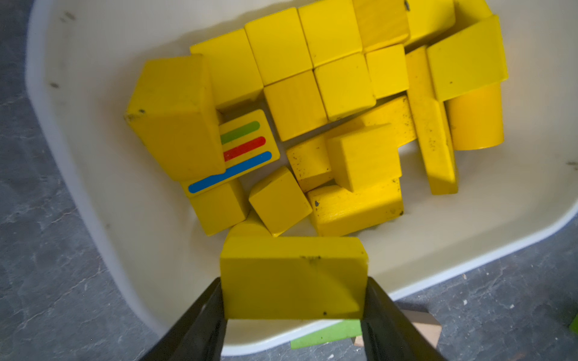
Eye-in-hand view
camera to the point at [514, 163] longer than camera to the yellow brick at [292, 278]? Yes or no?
yes
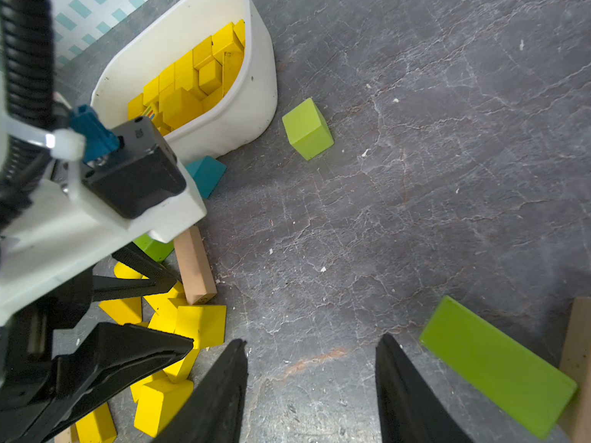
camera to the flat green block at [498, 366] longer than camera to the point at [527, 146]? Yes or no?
no
